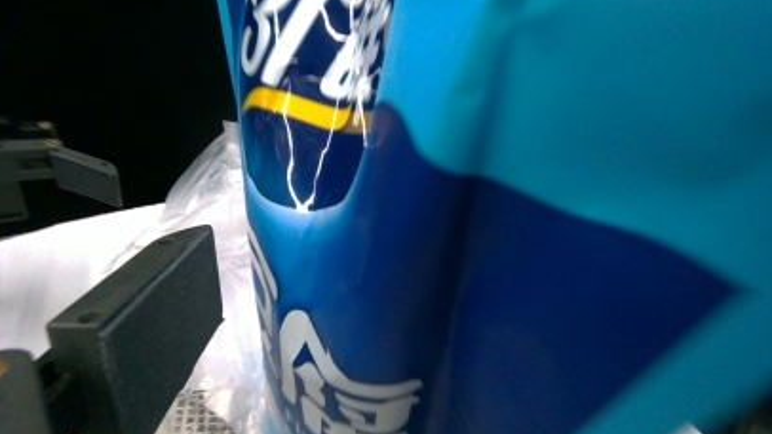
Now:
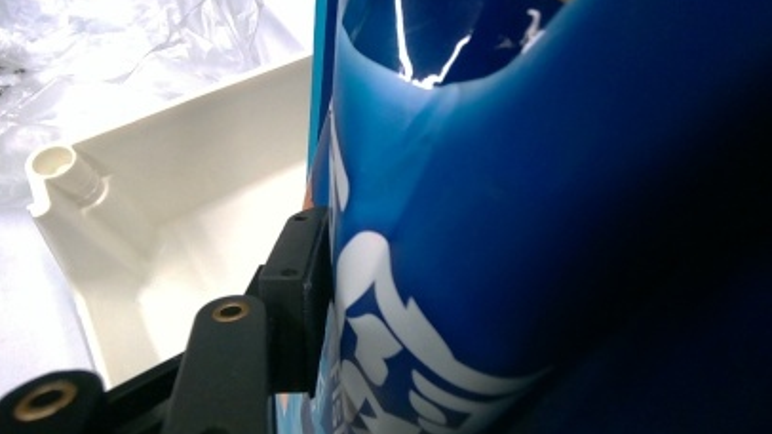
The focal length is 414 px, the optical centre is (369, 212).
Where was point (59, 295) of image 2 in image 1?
out of view
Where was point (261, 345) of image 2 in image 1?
on the gripper
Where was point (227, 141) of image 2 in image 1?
out of view
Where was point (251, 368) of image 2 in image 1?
on the gripper
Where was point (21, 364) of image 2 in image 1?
out of view
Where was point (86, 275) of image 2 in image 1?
out of view
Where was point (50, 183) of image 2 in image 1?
out of view
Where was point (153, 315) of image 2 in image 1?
out of view
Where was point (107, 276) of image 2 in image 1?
out of view
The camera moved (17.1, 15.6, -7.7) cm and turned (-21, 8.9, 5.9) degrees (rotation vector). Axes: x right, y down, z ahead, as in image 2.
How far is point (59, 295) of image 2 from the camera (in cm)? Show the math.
In image 1: out of view, so can't triangulate
Estimated depth ~ 22.6 cm
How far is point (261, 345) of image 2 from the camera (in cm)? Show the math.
In image 1: it moves with the camera, so can't triangulate
Estimated depth ~ 6.1 cm
